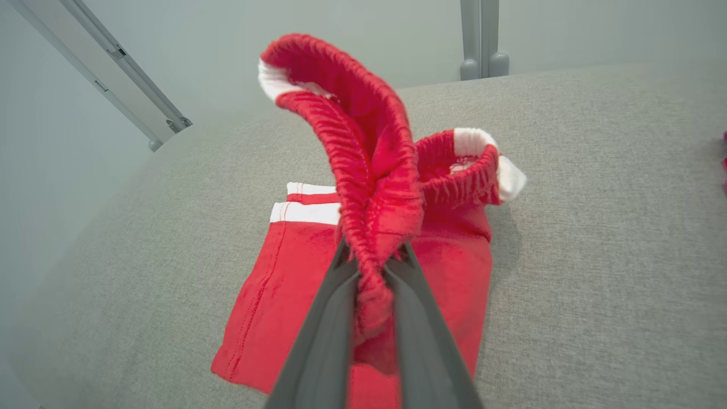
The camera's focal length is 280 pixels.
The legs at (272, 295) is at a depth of 22.0 cm.
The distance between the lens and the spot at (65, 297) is 33.4 cm.
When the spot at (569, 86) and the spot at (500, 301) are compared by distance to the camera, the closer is the spot at (500, 301).
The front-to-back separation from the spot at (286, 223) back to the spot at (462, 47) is 33.2 cm.
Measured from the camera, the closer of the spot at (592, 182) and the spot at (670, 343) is the spot at (670, 343).
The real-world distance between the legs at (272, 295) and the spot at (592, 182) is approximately 25.5 cm.
